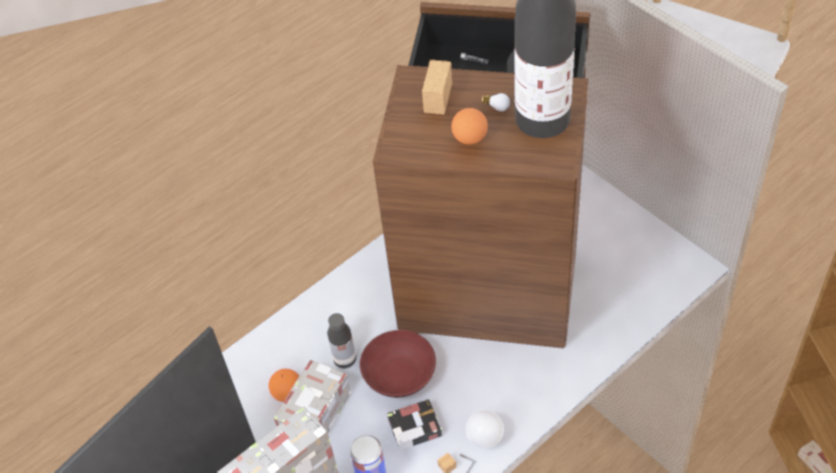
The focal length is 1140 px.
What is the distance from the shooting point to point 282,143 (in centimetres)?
375.3

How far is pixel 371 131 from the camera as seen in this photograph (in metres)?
3.759

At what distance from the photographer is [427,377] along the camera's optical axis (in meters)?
2.086

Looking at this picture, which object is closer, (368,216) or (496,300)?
(496,300)

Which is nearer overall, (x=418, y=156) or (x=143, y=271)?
(x=418, y=156)

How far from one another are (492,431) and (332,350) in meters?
0.337

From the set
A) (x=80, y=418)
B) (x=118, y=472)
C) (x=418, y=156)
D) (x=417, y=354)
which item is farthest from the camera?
(x=80, y=418)

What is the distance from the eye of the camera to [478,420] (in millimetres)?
1975

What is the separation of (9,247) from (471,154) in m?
2.234

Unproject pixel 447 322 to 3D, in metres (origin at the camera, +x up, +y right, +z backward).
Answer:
(-0.161, 0.054, -2.126)

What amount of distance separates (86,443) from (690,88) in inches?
45.72

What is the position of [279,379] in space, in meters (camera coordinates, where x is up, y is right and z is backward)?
(-0.260, -0.251, -2.061)

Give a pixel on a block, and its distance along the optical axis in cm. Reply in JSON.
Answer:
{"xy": [447, 463], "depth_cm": 197.4}

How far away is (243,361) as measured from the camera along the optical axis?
7.083 ft

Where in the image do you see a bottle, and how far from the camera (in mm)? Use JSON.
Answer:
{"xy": [341, 342], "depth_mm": 2062}

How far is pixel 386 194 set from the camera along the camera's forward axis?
1853mm

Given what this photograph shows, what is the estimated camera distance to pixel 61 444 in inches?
122.58

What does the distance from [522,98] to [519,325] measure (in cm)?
50.6

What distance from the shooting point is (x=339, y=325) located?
2034 mm
